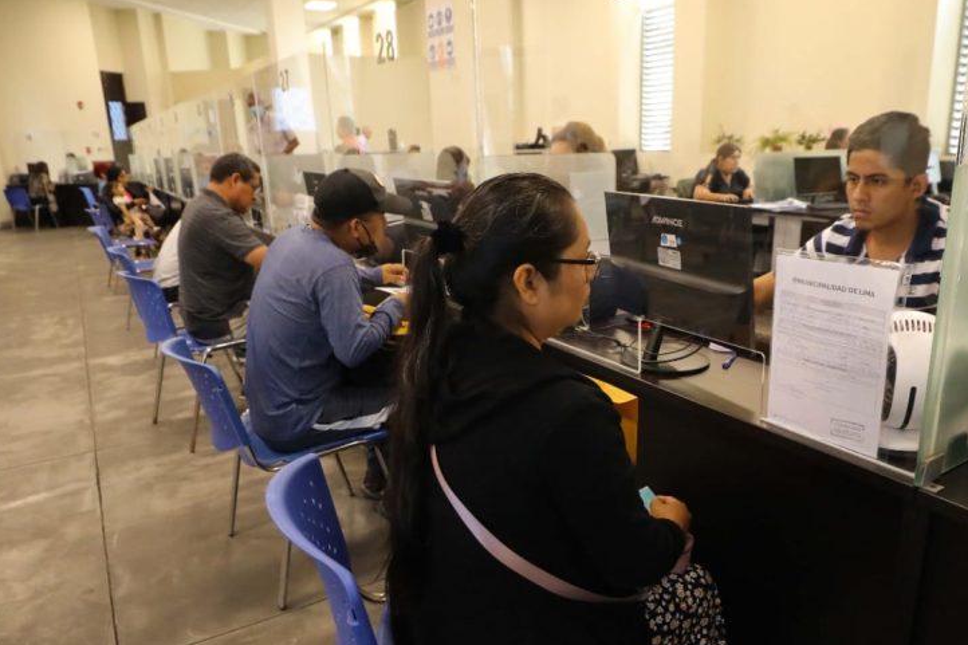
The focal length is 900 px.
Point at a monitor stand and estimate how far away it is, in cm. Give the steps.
Position in the image: (668, 357)
Edges: (620, 354), (709, 358)
Size in pixels = √((709 − 620)² + (358 − 354)²) = 89 px
Actual size ≈ 19.3 cm
Depth = focal length × actual size ÷ size in pixels = 900 × 19.3 ÷ 89 = 195.2 cm
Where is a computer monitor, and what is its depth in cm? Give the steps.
Position in the image: (684, 263)
Edges: (605, 199), (754, 322)
Size in pixels = √((754 − 605)² + (322 − 199)²) = 193 px
Actual size ≈ 39.3 cm
Depth = focal length × actual size ÷ size in pixels = 900 × 39.3 ÷ 193 = 183.3 cm
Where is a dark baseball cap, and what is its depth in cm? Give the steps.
Position in the image: (355, 196)
Edges: (317, 193), (412, 203)
Size in pixels = √((412 − 317)² + (203 − 193)²) = 96 px
Actual size ≈ 25.3 cm
Depth = focal length × actual size ÷ size in pixels = 900 × 25.3 ÷ 96 = 237.2 cm
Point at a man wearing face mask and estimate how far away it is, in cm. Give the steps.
Position in the image: (326, 321)
Edges: (302, 448), (351, 169)
Size in pixels = √((351 − 302)² + (448 − 169)²) = 283 px
Actual size ≈ 74.9 cm
Depth = focal length × actual size ÷ size in pixels = 900 × 74.9 ÷ 283 = 238.2 cm
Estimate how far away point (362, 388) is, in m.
2.573
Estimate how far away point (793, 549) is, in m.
1.630
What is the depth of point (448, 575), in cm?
133.8
